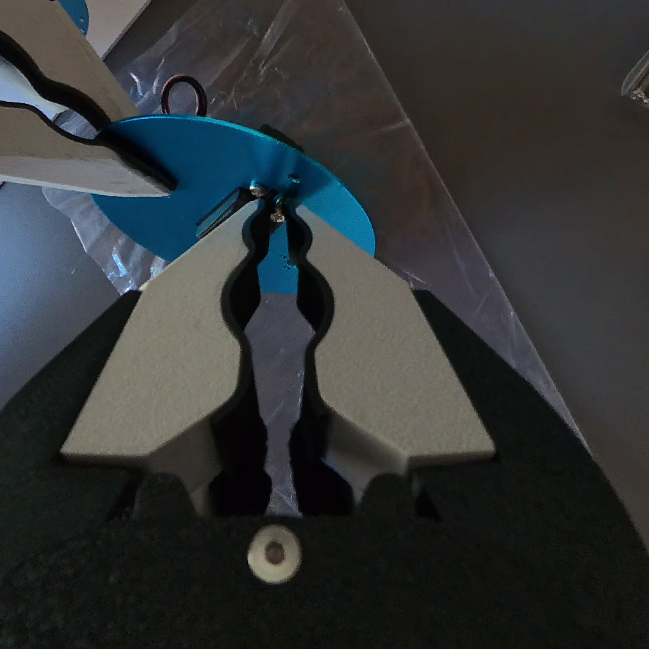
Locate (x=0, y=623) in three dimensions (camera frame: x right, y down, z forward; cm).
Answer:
(-3.3, 3.0, 4.7)

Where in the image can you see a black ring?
(182, 94)

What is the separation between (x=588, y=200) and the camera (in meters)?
0.209

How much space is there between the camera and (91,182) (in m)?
0.131

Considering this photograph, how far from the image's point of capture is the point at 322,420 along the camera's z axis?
7.4 cm

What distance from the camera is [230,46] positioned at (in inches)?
7.18

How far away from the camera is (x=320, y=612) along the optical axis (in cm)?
5.1

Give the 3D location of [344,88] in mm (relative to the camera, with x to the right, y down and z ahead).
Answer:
(8, -111, 190)

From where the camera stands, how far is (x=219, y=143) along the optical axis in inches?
4.99

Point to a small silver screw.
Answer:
(276, 214)

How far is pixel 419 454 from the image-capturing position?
7.0cm

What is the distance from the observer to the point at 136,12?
0.177m
